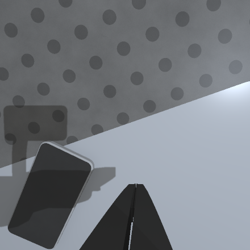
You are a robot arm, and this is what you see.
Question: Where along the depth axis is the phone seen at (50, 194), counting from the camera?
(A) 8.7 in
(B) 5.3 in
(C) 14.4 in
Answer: A

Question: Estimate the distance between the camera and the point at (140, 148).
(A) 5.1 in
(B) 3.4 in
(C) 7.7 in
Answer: C

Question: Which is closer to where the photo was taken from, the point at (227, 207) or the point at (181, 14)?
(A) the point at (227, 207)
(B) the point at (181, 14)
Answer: B

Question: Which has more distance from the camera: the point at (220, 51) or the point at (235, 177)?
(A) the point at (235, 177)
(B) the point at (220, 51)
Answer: A

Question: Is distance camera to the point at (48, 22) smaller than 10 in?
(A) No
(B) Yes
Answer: B

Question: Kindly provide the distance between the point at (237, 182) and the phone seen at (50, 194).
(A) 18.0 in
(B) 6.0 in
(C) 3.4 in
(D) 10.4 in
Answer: D

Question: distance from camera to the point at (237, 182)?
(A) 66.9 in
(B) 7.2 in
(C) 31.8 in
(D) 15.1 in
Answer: B

